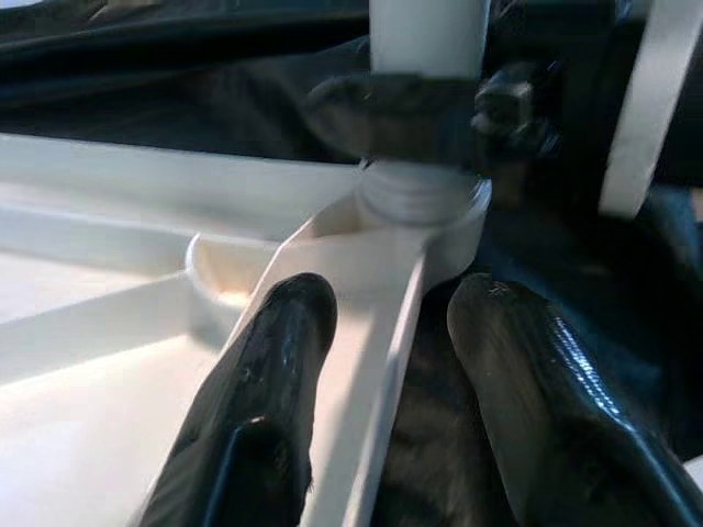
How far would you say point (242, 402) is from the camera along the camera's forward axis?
61mm

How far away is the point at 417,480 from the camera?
0.123m

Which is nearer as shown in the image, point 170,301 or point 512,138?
point 512,138

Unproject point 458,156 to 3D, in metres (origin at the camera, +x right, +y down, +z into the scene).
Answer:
(0.028, -0.029, 0.123)

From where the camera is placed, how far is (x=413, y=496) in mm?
120

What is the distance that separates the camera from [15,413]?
16.4 cm

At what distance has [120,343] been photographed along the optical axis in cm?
17.5

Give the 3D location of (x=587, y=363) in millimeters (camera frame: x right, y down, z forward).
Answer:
(33, 15, 64)

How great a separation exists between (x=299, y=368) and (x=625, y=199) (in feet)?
0.285

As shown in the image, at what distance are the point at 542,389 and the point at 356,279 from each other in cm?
11.0

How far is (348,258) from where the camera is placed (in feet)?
0.545

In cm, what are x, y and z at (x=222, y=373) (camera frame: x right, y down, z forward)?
(-2.0, 1.7, 6.6)

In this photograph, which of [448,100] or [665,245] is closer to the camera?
[448,100]

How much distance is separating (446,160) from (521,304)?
0.205ft

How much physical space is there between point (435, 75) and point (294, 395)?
9.8cm

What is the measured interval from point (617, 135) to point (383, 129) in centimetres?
6.0

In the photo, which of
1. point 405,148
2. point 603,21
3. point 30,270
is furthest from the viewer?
point 30,270

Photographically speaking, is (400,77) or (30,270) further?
(30,270)

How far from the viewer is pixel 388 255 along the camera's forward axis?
165 millimetres

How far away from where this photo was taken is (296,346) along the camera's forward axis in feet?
0.228

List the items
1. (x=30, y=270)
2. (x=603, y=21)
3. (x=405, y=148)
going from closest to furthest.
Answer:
(x=603, y=21), (x=405, y=148), (x=30, y=270)

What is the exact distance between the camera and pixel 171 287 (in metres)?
0.168

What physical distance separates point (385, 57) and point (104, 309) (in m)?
0.135
